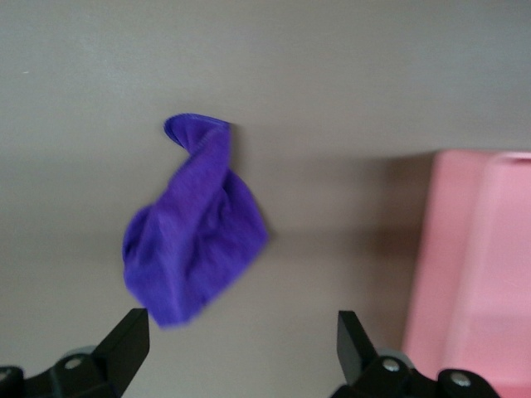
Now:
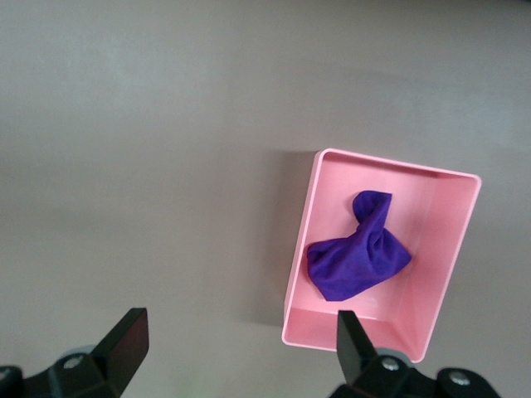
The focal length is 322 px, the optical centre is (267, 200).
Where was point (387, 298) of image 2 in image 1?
out of view
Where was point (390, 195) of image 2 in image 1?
out of view
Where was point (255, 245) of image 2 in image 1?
[352, 303]
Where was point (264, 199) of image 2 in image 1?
[360, 236]
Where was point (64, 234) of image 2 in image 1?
[72, 323]
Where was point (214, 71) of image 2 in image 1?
[260, 45]
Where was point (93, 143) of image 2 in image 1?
[87, 189]
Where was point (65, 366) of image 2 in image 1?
on the gripper
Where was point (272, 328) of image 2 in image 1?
out of view
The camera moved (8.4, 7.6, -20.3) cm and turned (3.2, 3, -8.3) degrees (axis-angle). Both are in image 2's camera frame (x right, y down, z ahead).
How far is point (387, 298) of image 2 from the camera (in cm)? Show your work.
Same point in image 1: out of view, so can't triangulate
Estimated depth ≈ 61.5 cm
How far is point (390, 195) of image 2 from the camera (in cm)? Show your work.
Same point in image 1: out of view, so can't triangulate
Estimated depth ≈ 55.8 cm
